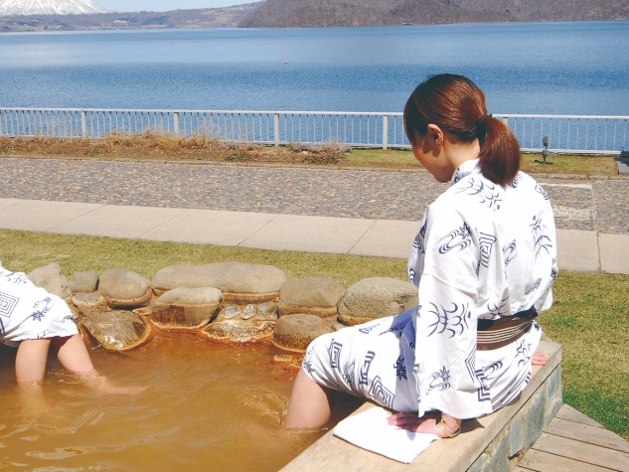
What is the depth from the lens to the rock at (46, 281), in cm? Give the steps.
Edges: (48, 264), (66, 299)
Actual size across the view ~ 30.3 cm
Size in pixels = sqrt((66 - 48)**2 + (299 - 264)**2) = 39 px
Focal length ~ 770 px
Depth = focal length * actual size / size in pixels = 770 * 30.3 / 39 = 598.2 cm
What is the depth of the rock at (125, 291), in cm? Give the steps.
Edges: (97, 289), (152, 289)
Actual size across the view ~ 40.9 cm
Size in pixels = 152 - 97 = 55 px
Depth = focal length * actual size / size in pixels = 770 * 40.9 / 55 = 572.6 cm
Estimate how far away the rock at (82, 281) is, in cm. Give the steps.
Edges: (68, 281), (98, 281)
Actual size across the view ~ 23.6 cm
Size in pixels = 98 - 68 = 30 px
Depth = focal length * actual size / size in pixels = 770 * 23.6 / 30 = 605.7 cm
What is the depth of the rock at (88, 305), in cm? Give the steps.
Edges: (71, 304), (107, 304)
Actual size across the view ~ 27.2 cm
Size in pixels = 107 - 71 = 36 px
Depth = focal length * actual size / size in pixels = 770 * 27.2 / 36 = 581.8 cm
